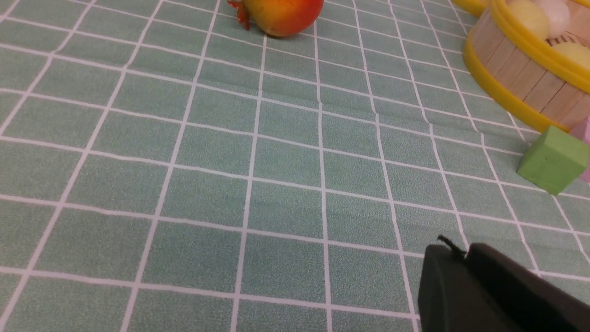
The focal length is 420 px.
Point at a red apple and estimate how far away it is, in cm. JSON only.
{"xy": [281, 16], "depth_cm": 35.1}
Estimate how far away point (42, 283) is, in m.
0.185
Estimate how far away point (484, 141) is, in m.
0.354
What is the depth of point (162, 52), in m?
0.321
